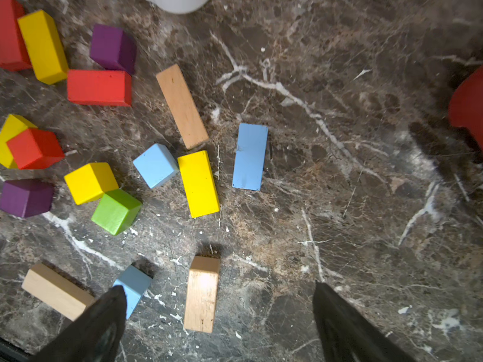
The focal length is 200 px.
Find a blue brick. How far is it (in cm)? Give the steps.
Pixel: (250, 157)
Opposite edges: (235, 155), (264, 158)
Size in the image = sqrt((264 - 235)**2 + (158 - 155)**2) = 29 px
Real size ~ 2.9 cm
Depth = focal length * real size / size in the image = 200 * 2.9 / 29 = 20.0 cm
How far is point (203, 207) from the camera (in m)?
0.21
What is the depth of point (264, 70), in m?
0.21
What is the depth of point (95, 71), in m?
0.20
